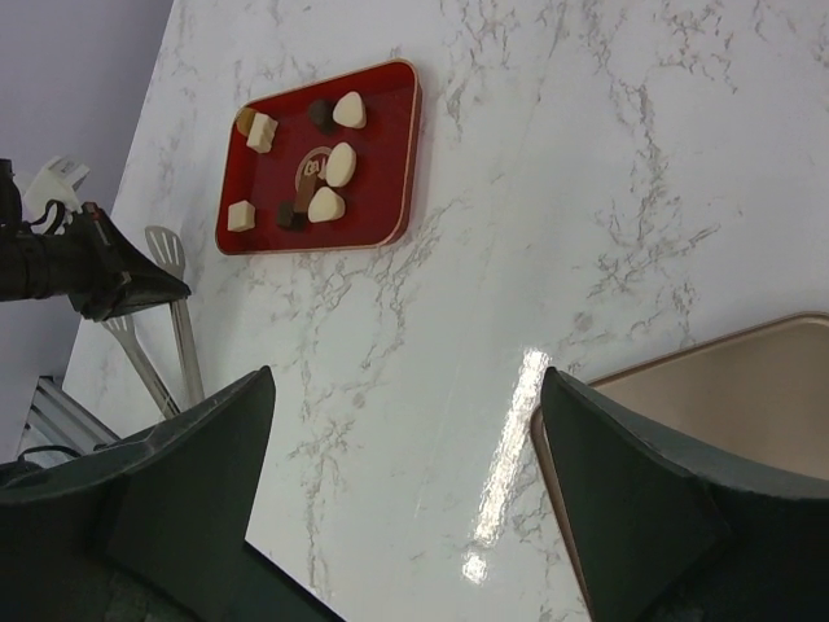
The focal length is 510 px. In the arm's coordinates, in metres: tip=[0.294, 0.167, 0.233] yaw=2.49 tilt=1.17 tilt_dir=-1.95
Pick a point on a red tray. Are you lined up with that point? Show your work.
Red tray: at (382, 170)
Going straight down, the gripper lands at: (586, 407)
Offset right in the picture ≈ -0.157 m
Offset up in the picture ≈ 0.209 m
Picture right, in the arm's axes = (cos(yaw), sin(yaw)) = (cos(2.49), sin(2.49)) = (-0.795, 0.606)
Picture up, in the arm's axes = (-sin(yaw), cos(yaw)) = (-0.606, -0.795)
Move = offset right · picture right + offset up · picture up = -0.157 · (-0.795, 0.606) + 0.209 · (-0.606, -0.795) = (-0.002, -0.261) m
Target = tip + move = (0.294, 0.167) + (-0.002, -0.261) = (0.292, -0.094) m
Distance to move = √((-0.002)² + (-0.261)²) = 0.261 m
Lined up (within 0.02 m)? 0.261 ≥ 0.02, so no
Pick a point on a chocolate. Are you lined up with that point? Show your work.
Chocolate: at (340, 163)
Going straight down, the gripper lands at: (586, 407)
Offset right in the picture ≈ -0.190 m
Offset up in the picture ≈ 0.216 m
Picture right, in the arm's axes = (cos(yaw), sin(yaw)) = (cos(2.49), sin(2.49)) = (-0.795, 0.606)
Picture up, in the arm's axes = (-sin(yaw), cos(yaw)) = (-0.606, -0.795)
Move = offset right · picture right + offset up · picture up = -0.190 · (-0.795, 0.606) + 0.216 · (-0.606, -0.795) = (0.020, -0.287) m
Target = tip + move = (0.294, 0.167) + (0.020, -0.287) = (0.314, -0.120) m
Distance to move = √(0.020² + (-0.287)²) = 0.288 m
Lined up (within 0.02 m)? 0.288 ≥ 0.02, so no
